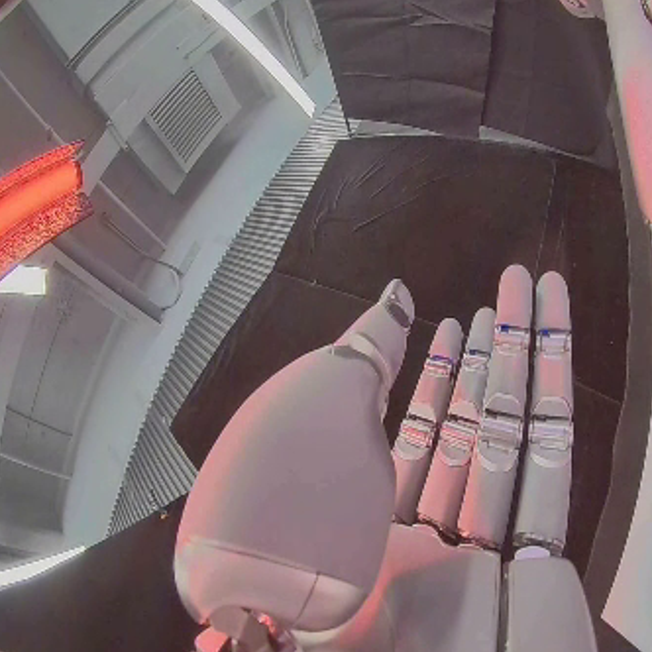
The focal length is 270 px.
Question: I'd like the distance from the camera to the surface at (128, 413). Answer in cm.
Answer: Somewhere near 137.0 cm.

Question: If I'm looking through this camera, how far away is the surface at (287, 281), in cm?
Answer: I'd say 112.7 cm.

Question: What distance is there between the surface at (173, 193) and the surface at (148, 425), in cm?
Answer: About 141.3 cm apart.

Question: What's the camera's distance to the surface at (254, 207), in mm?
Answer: Depth: 1554 mm.

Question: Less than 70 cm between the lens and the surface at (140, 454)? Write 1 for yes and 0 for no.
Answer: 0

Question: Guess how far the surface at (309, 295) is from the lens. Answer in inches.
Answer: 40.9 in or so.

